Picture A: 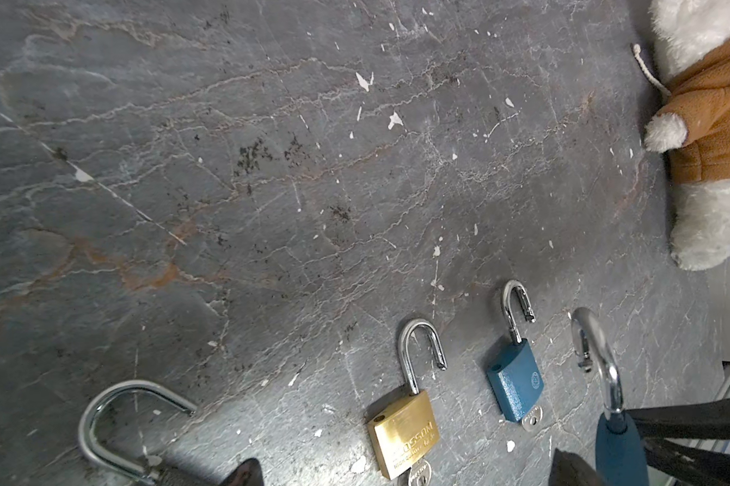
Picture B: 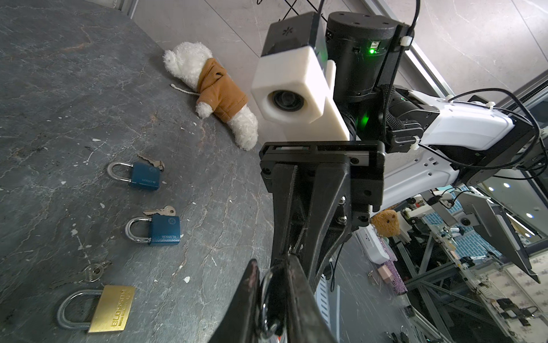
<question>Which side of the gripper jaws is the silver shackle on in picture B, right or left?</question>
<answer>left</answer>
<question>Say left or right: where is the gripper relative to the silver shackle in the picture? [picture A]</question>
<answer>left</answer>
